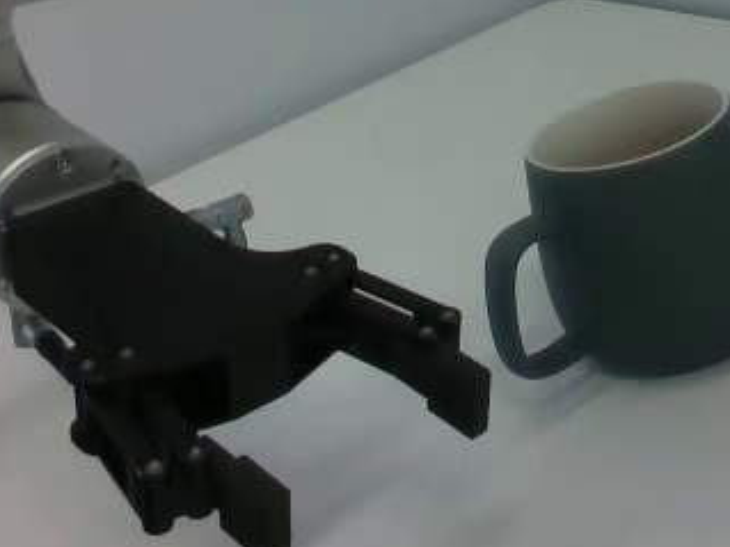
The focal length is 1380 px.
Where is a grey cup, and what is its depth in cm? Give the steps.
Pixel: (657, 227)
Edge pixels: (634, 88), (639, 377)
Span in the image = sqrt((639 - 634)**2 + (377 - 88)**2) = 289 px
Physical span ~ 10.9 cm
Depth = focal length * physical span / span in the image = 1380 * 10.9 / 289 = 52.0 cm
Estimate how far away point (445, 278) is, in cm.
64.1
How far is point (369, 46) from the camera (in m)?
0.97
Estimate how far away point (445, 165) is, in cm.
77.6
